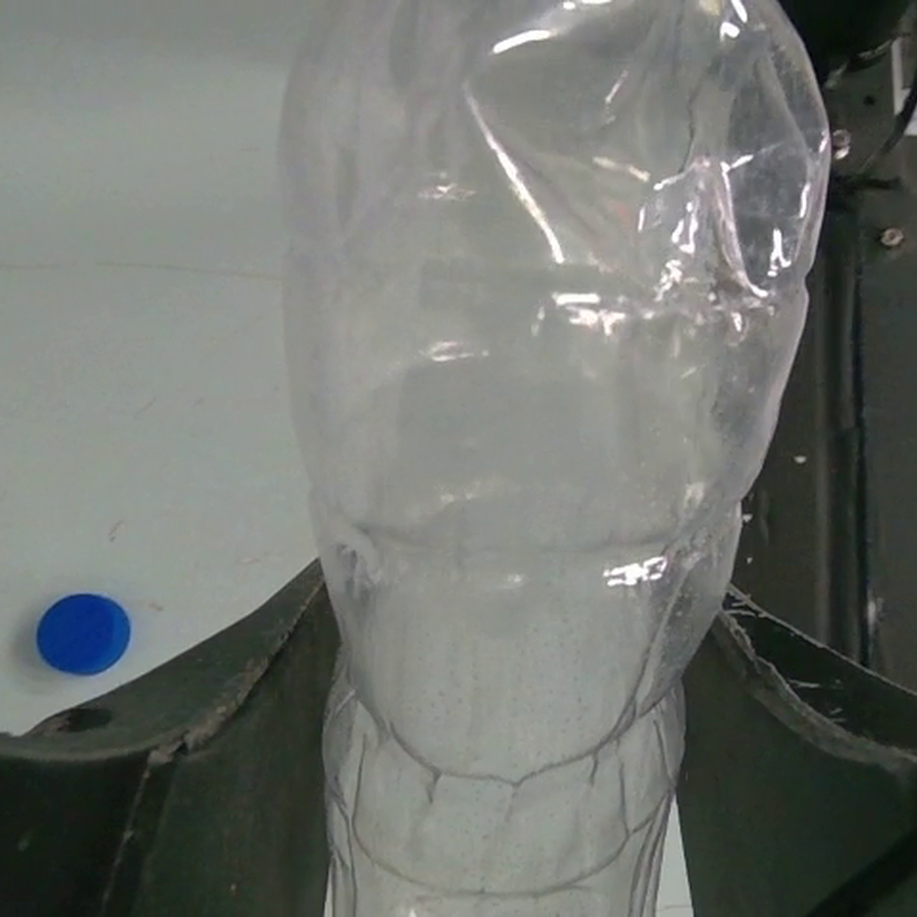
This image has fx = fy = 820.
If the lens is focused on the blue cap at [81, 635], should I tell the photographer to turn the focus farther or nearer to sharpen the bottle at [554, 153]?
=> Nearer
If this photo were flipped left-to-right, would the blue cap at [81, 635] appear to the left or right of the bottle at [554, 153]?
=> Right
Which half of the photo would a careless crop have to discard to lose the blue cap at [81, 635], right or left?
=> Left
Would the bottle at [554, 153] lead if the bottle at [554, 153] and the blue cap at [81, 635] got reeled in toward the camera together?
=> Yes
